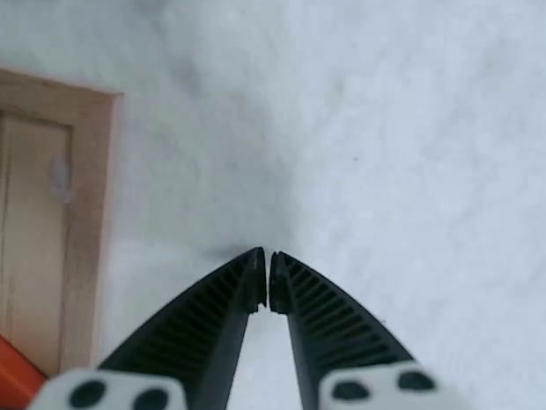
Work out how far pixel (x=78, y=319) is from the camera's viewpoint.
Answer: 13.1 cm
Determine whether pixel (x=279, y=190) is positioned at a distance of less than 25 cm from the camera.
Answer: Yes
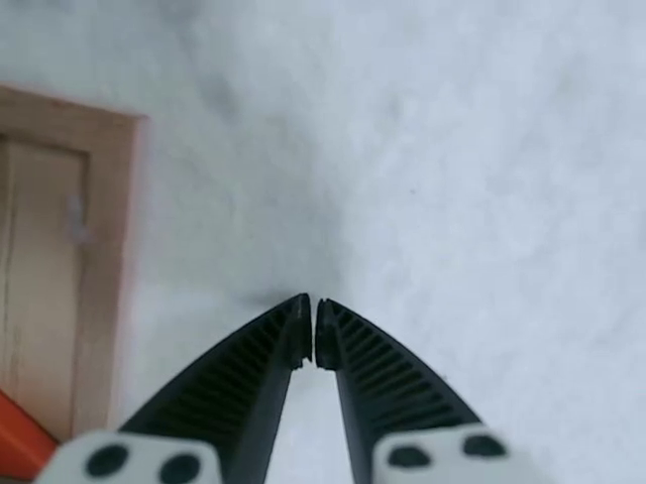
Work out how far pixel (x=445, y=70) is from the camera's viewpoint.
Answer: 10.6 cm
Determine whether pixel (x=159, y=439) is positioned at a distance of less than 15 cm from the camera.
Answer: Yes
